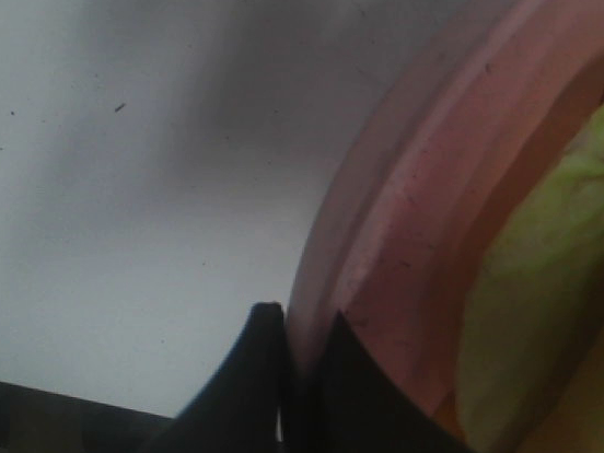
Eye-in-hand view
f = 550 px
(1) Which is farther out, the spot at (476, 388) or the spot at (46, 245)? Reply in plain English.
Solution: Seen from the camera, of the spot at (476, 388) and the spot at (46, 245) the further one is the spot at (46, 245).
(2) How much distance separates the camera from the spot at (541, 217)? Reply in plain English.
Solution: In camera coordinates, the spot at (541, 217) has a depth of 4.7 in.
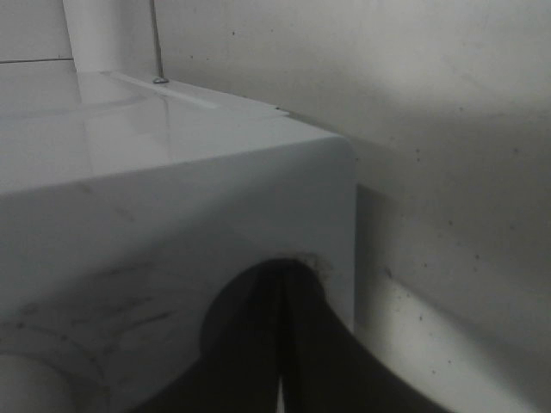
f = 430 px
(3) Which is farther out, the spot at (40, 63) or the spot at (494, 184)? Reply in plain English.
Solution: Seen from the camera, of the spot at (40, 63) and the spot at (494, 184) the further one is the spot at (40, 63).
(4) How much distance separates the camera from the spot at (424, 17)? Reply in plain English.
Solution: In camera coordinates, the spot at (424, 17) has a depth of 4.0 in.
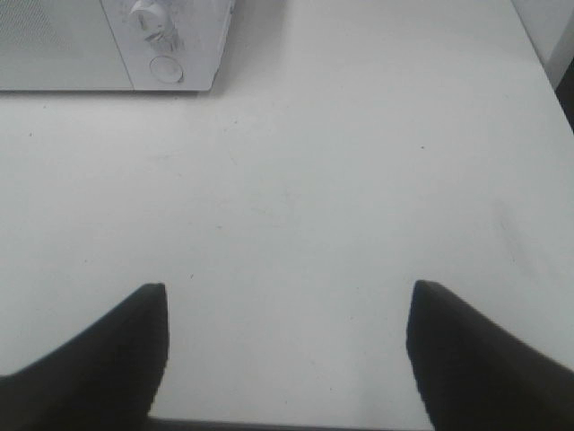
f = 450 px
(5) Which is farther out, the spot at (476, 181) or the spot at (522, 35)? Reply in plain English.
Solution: Seen from the camera, of the spot at (476, 181) and the spot at (522, 35) the further one is the spot at (522, 35).
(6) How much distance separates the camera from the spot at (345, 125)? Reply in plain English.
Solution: In camera coordinates, the spot at (345, 125) has a depth of 20.1 in.
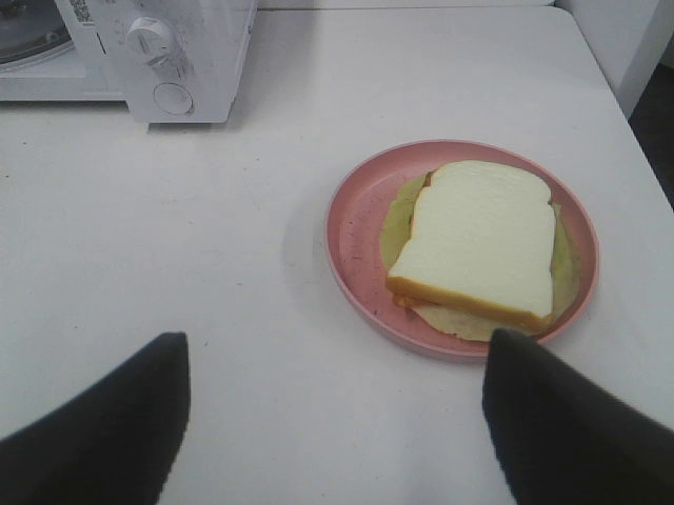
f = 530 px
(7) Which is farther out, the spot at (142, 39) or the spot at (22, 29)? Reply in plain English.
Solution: Seen from the camera, of the spot at (142, 39) and the spot at (22, 29) the further one is the spot at (22, 29).
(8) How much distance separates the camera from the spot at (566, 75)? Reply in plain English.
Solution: In camera coordinates, the spot at (566, 75) has a depth of 23.2 in.
